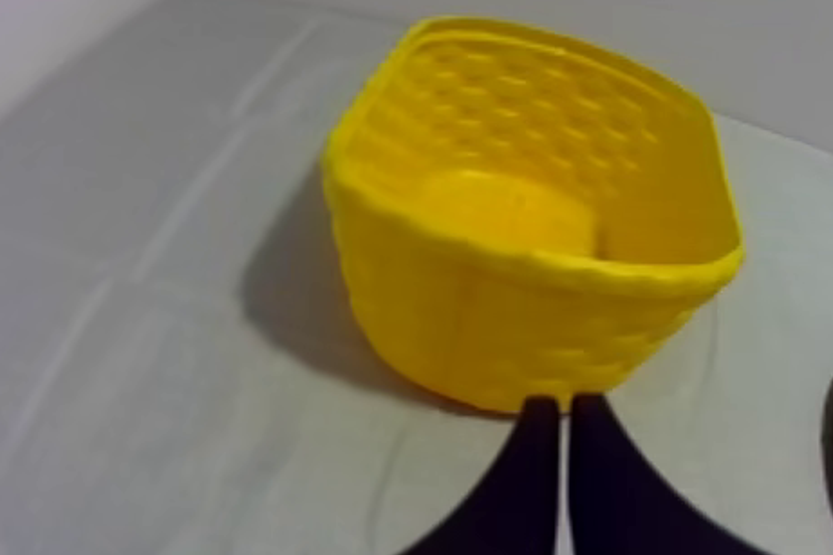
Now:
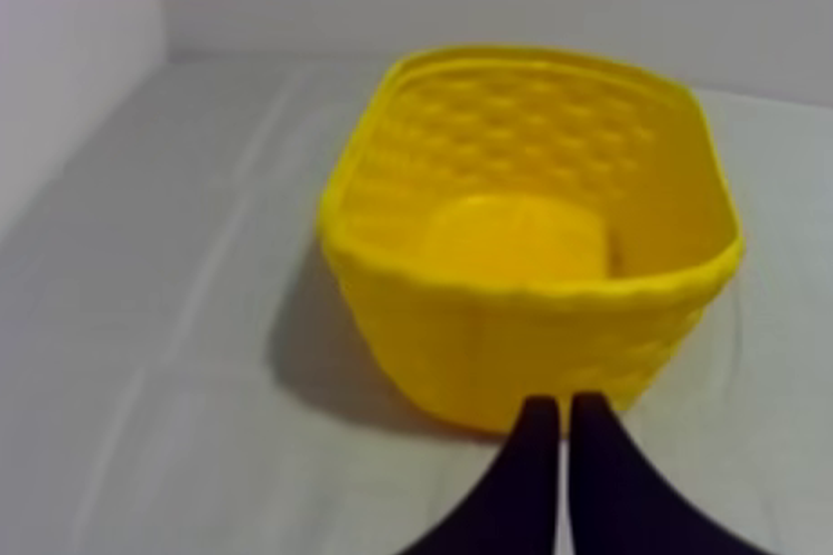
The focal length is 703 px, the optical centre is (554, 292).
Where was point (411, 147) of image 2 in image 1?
[418, 108]
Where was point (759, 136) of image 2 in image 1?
[753, 165]
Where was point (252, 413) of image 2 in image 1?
[215, 344]
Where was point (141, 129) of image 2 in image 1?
[144, 49]
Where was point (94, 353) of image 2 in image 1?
[61, 259]
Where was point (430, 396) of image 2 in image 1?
[404, 355]
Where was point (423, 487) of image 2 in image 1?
[381, 446]
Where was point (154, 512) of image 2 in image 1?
[99, 429]
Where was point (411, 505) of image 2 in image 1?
[366, 462]
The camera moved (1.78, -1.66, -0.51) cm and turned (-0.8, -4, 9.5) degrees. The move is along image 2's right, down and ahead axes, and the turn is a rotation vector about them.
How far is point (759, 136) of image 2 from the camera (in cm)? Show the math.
Same point in image 1: (753, 165)
Lens distortion: too large to triangulate
Estimated depth ≈ 65.8 cm
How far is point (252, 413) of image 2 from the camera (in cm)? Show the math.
Same point in image 1: (215, 344)
Lens distortion: too large to triangulate
Estimated depth ≈ 36.0 cm
